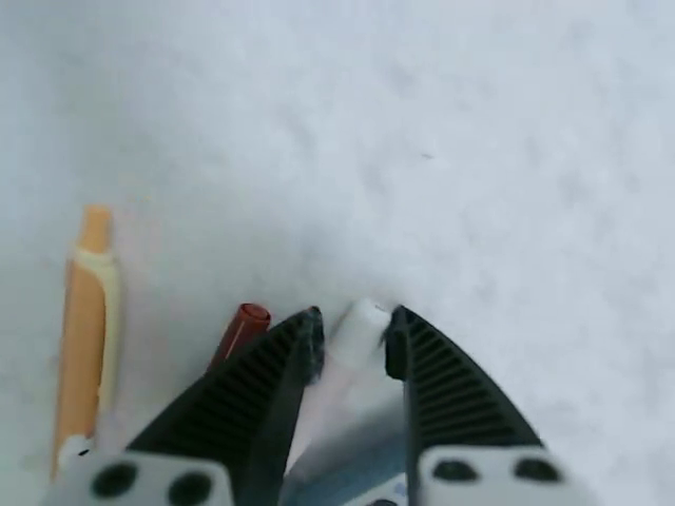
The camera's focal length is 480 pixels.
[request] The spot at (340, 385) — depth? (in m)
[reply] Roughly 0.144 metres
[request] The white-tipped pen at (361, 322) — depth? (in m)
[reply] Roughly 0.140 metres
[request] The spot at (412, 420) — depth? (in m)
[reply] Roughly 0.093 metres
[request] The spot at (584, 51) — depth? (in m)
[reply] Roughly 0.125 metres
